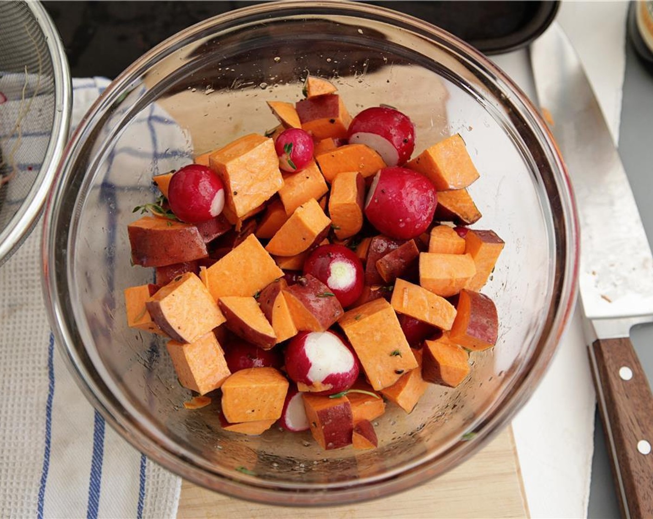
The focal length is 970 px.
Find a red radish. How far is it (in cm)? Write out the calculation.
Position in the image: (321, 362)
Endpoints: (287, 347), (356, 378)
Size in the image = sqrt((356 - 287)^2 + (378 - 347)^2) = 76 px
Physical size: about 3.2 cm
Depth = focal length * physical size / size in the image = 970 * 3.2 / 76 = 40.8 cm
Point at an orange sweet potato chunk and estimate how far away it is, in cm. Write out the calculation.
Position in the image: (378, 343)
Endpoints: (361, 305), (395, 381)
Size in the image = sqrt((395 - 361)^2 + (381 - 305)^2) = 83 px
Physical size: about 3.6 cm
Depth = focal length * physical size / size in the image = 970 * 3.6 / 83 = 42.1 cm
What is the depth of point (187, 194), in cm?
42.3
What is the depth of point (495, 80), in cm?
45.9
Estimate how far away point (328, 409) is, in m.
0.411
